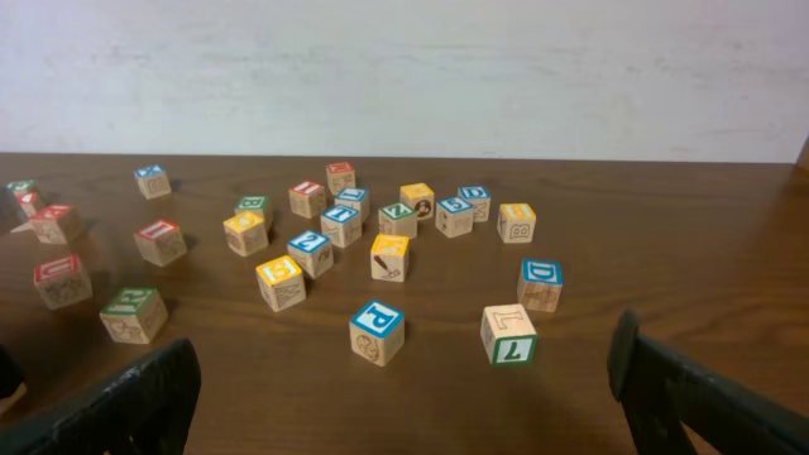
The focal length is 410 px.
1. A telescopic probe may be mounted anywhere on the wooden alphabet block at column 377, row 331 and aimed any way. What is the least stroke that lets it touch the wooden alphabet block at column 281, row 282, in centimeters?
6.8
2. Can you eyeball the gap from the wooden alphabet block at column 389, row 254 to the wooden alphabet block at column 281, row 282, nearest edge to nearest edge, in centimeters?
5.9
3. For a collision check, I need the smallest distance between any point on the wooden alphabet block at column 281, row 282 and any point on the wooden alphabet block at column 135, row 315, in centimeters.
7.2
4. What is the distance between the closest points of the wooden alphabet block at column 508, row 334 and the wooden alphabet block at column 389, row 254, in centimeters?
8.7
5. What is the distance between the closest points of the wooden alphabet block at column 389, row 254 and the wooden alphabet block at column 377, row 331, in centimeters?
6.1
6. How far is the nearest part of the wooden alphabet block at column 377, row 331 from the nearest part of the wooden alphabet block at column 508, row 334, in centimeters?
5.7
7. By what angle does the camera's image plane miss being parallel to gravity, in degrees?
33
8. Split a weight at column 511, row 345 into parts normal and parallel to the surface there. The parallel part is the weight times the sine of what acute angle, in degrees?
88
